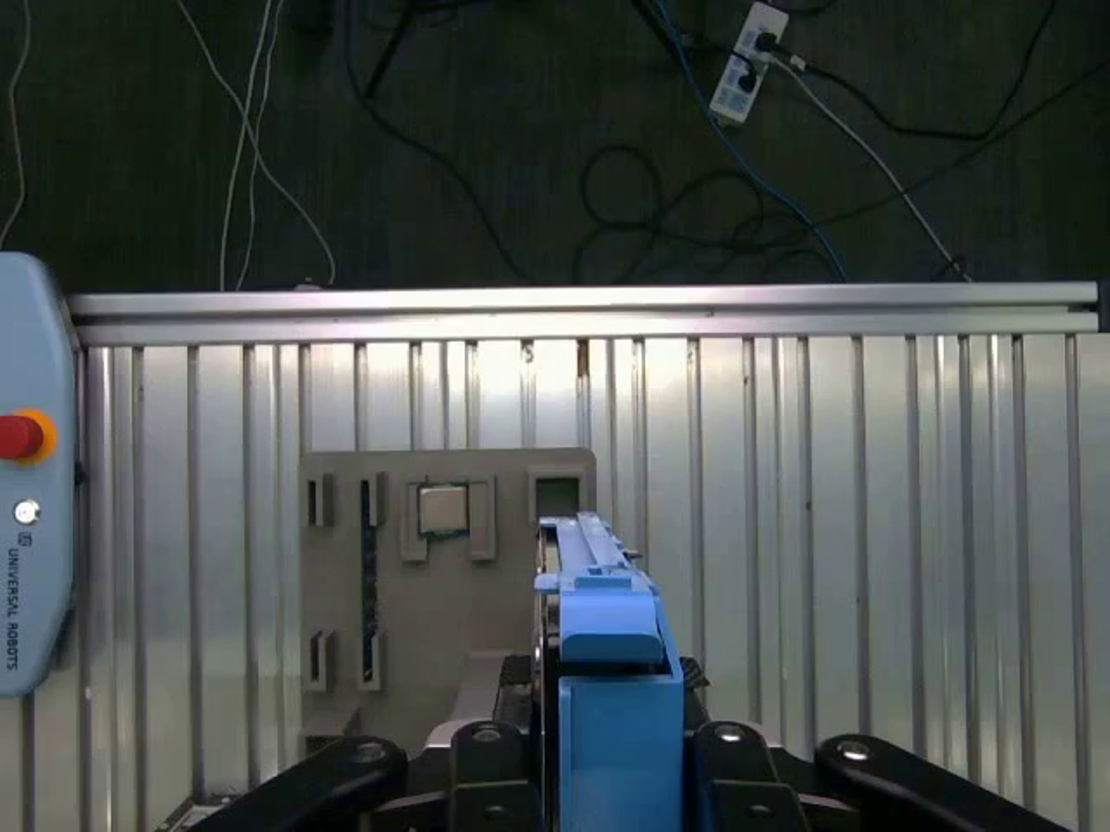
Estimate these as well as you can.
**Question:** depth of the small square chip at (x=443, y=508)
[centimeters] Reply in plain English.
**Answer:** Maybe 47.5 centimeters.

**Question:** depth of the pendant at (x=26, y=505)
[centimeters] Reply in plain English.
**Answer:** Maybe 45.2 centimeters.

**Question:** depth of the grey fixture plate at (x=349, y=591)
[centimeters] Reply in plain English.
**Answer:** Maybe 48.1 centimeters.

**Question:** Can you estimate how wide the small square chip at (x=443, y=508) actually is (centimeters)? Reply in plain English.
**Answer:** 3.3 centimeters or so.

